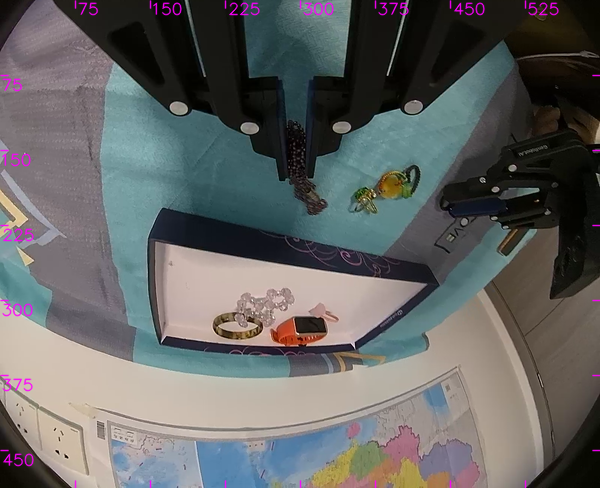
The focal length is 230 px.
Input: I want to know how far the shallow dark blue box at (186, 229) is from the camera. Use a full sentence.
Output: From the look of it, the shallow dark blue box at (186, 229) is 135 millimeters from the camera.
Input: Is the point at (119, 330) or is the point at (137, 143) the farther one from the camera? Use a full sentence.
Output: Comparing how far the point at (119, 330) and the point at (137, 143) are from the camera, the farther is the point at (119, 330).
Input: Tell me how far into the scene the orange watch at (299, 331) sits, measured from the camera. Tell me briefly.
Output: The orange watch at (299, 331) sits 251 millimeters from the camera.
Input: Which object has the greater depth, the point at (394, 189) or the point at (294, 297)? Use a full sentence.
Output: Of the point at (394, 189) and the point at (294, 297), the camera is farther from the point at (294, 297).
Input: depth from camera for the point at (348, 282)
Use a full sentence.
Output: The estimated depth of the point at (348, 282) from the camera is 240 millimeters.
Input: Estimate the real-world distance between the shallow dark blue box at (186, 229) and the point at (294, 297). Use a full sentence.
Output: The vector from the shallow dark blue box at (186, 229) to the point at (294, 297) has a length of 142 millimeters.
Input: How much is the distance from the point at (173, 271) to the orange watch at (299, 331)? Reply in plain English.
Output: Straight-line distance, the point at (173, 271) to the orange watch at (299, 331): 156 millimeters.
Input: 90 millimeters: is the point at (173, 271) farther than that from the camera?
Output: yes
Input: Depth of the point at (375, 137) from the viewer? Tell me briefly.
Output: The depth of the point at (375, 137) is 136 millimeters.
